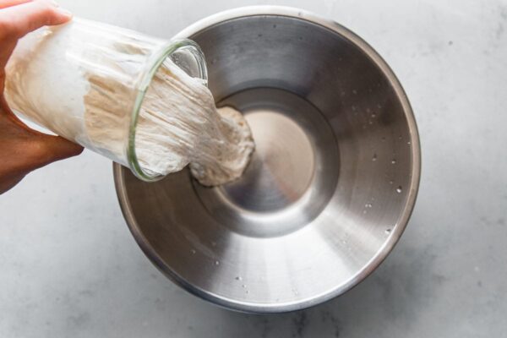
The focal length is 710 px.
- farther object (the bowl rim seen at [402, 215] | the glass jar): the bowl rim
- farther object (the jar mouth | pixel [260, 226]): pixel [260, 226]
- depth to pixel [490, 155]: 71 centimeters
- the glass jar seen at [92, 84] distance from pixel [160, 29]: 26 centimeters
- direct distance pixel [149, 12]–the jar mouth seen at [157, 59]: 27 centimeters
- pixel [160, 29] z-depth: 73 centimeters
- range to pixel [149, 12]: 73 centimeters
